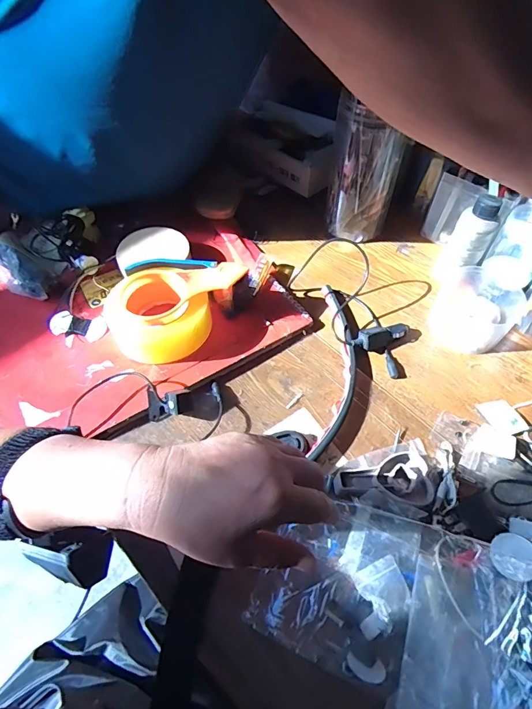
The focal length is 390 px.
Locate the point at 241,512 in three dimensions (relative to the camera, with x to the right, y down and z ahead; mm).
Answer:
(-14, 87, 216)

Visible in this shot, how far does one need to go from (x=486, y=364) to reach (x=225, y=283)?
0.340m

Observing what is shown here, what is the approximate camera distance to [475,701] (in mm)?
273

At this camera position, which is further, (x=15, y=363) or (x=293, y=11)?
(x=15, y=363)

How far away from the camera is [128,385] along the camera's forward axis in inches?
17.42

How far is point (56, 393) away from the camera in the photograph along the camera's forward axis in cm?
44.5

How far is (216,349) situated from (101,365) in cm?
13.5

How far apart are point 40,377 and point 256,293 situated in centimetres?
28.4

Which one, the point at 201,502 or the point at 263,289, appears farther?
the point at 263,289

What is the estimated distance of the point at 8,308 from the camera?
0.517m

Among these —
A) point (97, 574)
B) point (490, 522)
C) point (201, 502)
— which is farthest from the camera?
point (490, 522)

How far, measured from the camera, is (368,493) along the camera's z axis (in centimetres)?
37.7

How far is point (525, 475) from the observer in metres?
0.391

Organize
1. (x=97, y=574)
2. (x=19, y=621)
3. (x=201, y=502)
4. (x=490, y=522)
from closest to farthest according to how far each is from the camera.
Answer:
(x=201, y=502)
(x=97, y=574)
(x=490, y=522)
(x=19, y=621)

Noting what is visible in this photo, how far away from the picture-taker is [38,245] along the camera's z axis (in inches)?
22.01

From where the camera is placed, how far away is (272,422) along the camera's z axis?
445 millimetres

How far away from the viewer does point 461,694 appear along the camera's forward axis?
27.8 cm

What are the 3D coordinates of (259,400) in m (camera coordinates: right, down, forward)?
(-0.007, 0.055, 0.461)

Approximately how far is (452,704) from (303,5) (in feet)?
1.509

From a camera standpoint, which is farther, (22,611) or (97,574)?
(22,611)

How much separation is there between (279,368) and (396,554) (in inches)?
9.17

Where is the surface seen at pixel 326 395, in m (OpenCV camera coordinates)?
(0.072, 0.048, 0.464)

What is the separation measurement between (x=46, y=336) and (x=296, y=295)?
328mm
